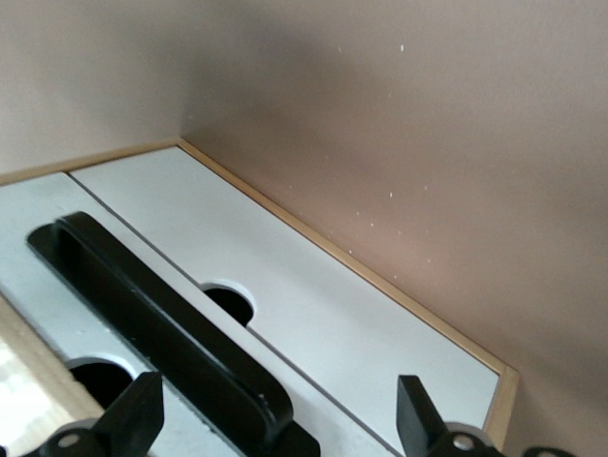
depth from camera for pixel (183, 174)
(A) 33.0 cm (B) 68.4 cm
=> A
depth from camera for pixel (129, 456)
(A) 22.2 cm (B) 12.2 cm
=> B
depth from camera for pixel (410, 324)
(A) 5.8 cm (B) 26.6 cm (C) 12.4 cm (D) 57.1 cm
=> B
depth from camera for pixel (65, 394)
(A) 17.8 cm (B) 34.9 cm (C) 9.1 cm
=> A
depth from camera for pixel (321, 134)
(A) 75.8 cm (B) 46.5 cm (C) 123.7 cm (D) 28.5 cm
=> D
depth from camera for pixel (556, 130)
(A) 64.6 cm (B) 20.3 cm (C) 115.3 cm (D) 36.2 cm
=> B
